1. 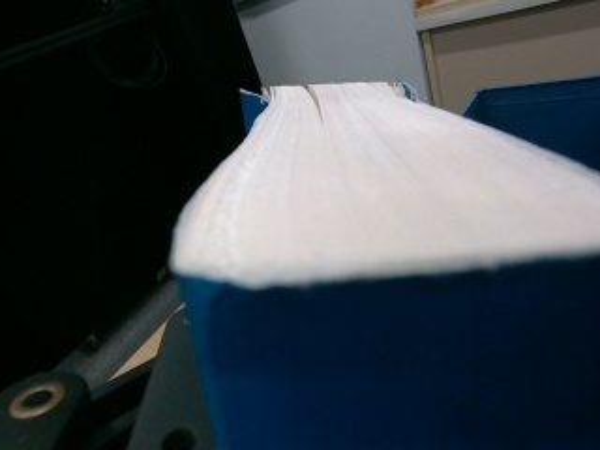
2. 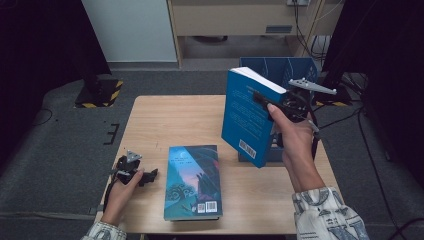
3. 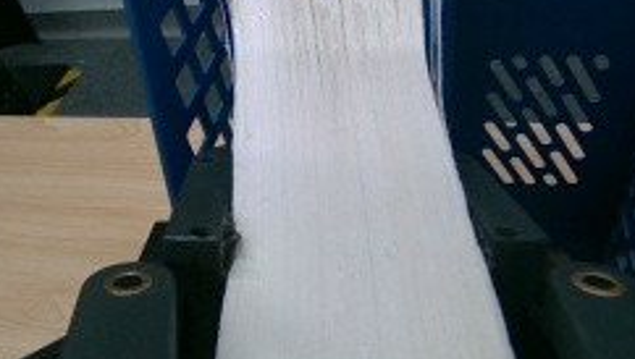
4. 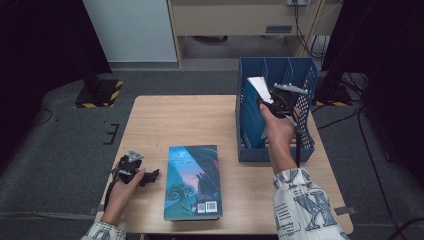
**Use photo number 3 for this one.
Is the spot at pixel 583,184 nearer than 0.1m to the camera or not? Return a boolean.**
false

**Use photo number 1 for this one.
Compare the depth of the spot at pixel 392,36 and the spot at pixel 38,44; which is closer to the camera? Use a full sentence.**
In the depth comparison of the spot at pixel 392,36 and the spot at pixel 38,44, the closer one is the spot at pixel 38,44.

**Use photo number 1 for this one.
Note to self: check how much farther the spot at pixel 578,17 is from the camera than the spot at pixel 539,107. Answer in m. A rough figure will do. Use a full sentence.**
The difference in camera distance, the spot at pixel 578,17 minus the spot at pixel 539,107, is 0.8m.

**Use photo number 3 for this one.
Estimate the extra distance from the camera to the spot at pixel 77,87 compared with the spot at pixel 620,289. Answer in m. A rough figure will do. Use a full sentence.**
Behind the spot at pixel 620,289, at a greater camera distance, sits the spot at pixel 77,87, by 1.4m.

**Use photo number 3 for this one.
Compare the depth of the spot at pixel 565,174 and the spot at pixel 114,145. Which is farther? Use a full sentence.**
Of the spot at pixel 565,174 and the spot at pixel 114,145, the one sitting further away is the spot at pixel 114,145.

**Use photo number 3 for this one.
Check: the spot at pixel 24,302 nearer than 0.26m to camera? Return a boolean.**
false

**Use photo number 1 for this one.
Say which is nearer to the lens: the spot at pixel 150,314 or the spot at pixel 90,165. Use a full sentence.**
The nearer to the camera, of the spot at pixel 150,314 and the spot at pixel 90,165, is the spot at pixel 90,165.

